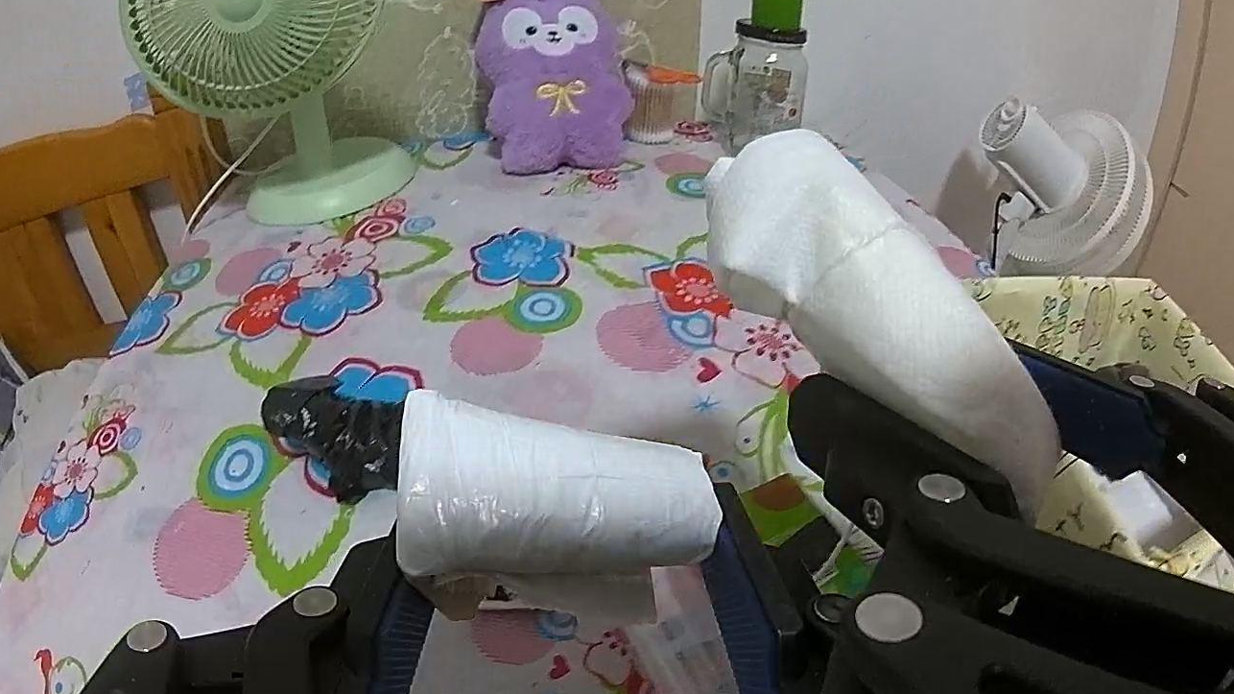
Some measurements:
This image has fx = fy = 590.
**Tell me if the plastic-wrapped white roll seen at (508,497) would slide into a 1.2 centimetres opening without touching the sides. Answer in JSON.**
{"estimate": false}

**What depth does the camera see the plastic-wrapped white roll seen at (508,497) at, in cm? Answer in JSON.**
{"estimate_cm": 8.9}

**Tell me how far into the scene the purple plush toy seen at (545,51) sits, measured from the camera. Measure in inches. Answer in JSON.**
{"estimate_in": 19.6}

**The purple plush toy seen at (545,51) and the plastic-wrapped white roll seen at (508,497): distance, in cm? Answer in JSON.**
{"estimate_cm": 50.1}

